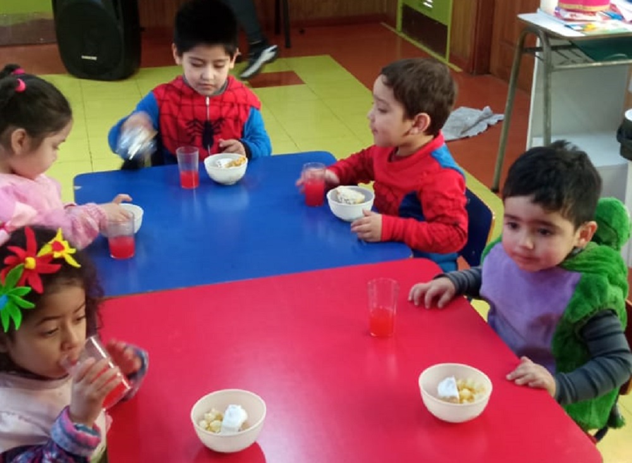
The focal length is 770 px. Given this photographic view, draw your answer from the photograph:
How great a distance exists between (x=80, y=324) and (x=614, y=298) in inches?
40.0

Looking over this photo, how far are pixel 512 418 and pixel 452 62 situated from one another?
5078 mm

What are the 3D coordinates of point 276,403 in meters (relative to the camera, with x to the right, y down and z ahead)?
(-0.07, 0.30, 1.36)

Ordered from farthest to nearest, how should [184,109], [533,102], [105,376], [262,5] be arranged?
[262,5] → [533,102] → [184,109] → [105,376]

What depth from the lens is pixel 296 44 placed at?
6703 millimetres

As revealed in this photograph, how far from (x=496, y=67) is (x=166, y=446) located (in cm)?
497

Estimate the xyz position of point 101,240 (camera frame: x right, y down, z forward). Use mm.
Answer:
(-550, 22, 1987)

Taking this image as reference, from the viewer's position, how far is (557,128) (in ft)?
13.3

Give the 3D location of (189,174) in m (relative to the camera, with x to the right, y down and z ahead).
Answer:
(-0.38, -0.17, 2.32)

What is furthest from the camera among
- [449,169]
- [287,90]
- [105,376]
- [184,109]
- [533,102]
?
[287,90]

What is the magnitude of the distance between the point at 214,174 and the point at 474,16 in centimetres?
391

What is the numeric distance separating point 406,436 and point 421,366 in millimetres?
202

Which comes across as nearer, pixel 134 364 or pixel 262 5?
pixel 134 364

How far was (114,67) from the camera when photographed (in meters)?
5.75

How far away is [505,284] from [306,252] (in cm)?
50

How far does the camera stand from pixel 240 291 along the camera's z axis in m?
1.72

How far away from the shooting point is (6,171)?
2021 mm

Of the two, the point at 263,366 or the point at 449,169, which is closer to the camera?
the point at 263,366

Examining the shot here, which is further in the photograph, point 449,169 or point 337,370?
point 449,169

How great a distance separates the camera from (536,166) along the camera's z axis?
155 cm

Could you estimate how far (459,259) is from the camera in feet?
8.26

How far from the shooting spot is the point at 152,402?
1365mm

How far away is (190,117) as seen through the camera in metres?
2.68
